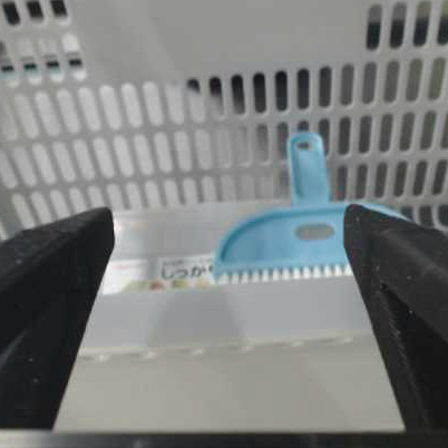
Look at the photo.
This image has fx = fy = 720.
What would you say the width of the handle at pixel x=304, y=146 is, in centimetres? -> 2
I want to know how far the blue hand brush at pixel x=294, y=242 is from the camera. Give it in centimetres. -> 41
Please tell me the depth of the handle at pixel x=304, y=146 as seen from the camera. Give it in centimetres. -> 48
